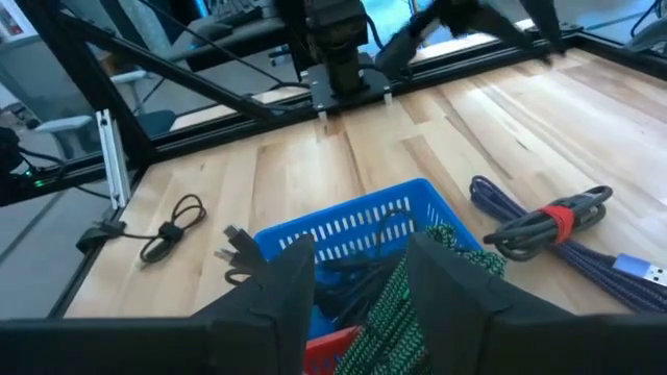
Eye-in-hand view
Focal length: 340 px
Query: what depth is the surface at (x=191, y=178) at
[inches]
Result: Maybe 19.6 in.
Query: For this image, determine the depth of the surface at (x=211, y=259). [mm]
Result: 354 mm or so.
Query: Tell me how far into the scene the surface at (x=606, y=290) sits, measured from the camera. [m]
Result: The depth is 0.233 m.
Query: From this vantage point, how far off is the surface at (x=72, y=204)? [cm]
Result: It's 56.2 cm away.
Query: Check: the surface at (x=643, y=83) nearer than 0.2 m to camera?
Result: no
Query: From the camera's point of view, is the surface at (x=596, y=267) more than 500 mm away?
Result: no
